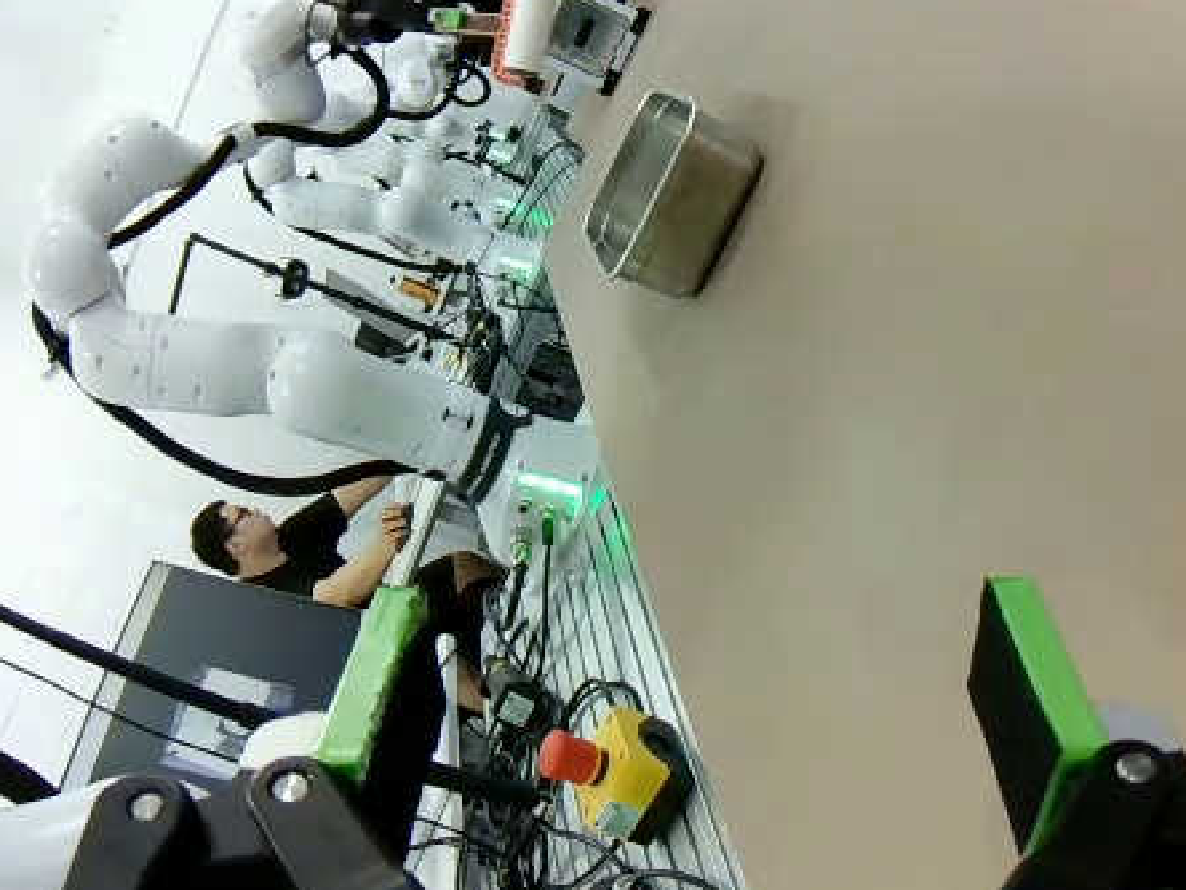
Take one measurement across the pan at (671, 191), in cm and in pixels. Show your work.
Actual size: about 11.2 cm
Opposite edges: (630, 281), (711, 119)
Apparent size = sqrt((711 - 630)^2 + (281 - 119)^2) = 181 px
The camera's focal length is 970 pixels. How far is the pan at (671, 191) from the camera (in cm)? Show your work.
Depth = focal length * actual size / apparent size = 970 * 11.2 / 181 = 60.0 cm
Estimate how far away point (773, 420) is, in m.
0.456
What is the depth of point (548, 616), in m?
1.119
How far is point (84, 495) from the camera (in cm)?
402.0
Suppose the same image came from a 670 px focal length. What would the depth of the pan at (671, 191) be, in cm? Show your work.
Depth = focal length * actual size / apparent size = 670 * 11.2 / 181 = 41.5 cm
